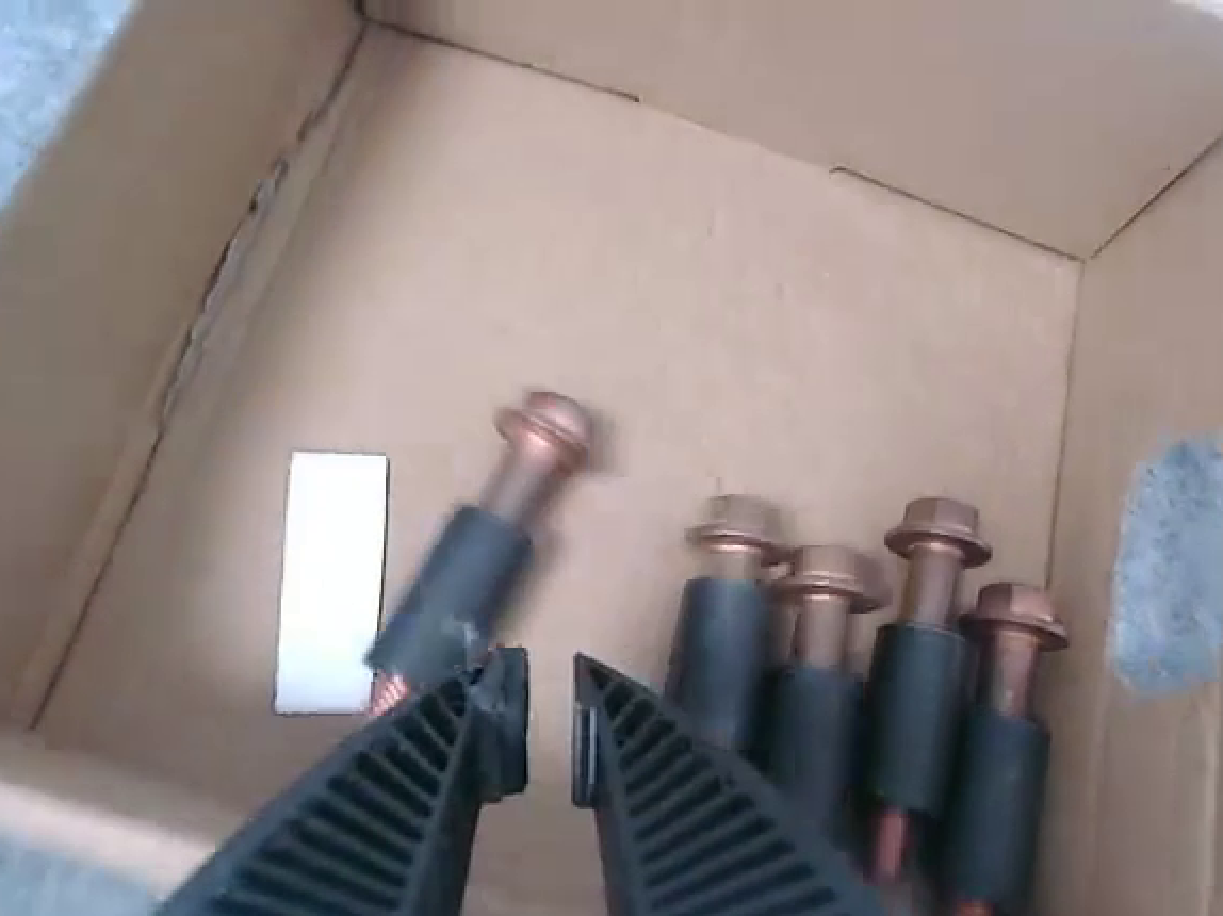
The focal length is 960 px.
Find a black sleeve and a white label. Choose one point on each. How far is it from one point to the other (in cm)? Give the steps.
Black sleeve: pixel (467, 569), depth ≈ 17.8 cm
White label: pixel (329, 574), depth ≈ 18.4 cm
Offset across the image ≈ 2.7 cm
Depth offset = 18.4 - 17.8 = 0.6 cm
Distance = √(offset across the image² + depth offset²) = √(2.7² + 0.6²) = 2.8 cm
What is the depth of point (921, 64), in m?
0.201
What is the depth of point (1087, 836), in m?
0.173
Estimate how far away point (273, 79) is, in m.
0.177
